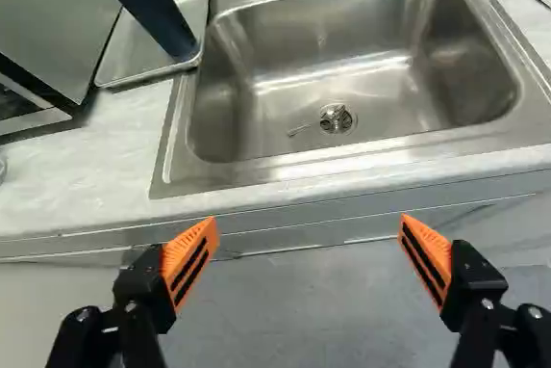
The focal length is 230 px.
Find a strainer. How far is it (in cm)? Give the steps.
Pixel: (337, 118)
Endpoints: (320, 118), (352, 118)
Apparent size = 352 − 320 = 32 px
Real size ≈ 8.5 cm
Distance = focal length × real size ÷ apparent size = 230 × 8.5 ÷ 32 = 61.1 cm
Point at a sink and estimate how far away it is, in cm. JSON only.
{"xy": [269, 101], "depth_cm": 66.3}
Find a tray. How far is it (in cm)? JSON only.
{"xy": [135, 53], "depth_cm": 51.5}
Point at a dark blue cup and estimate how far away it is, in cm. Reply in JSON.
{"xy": [150, 6], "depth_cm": 39.3}
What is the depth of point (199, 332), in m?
0.99
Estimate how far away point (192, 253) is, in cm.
14.4
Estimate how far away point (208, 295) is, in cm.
104.3
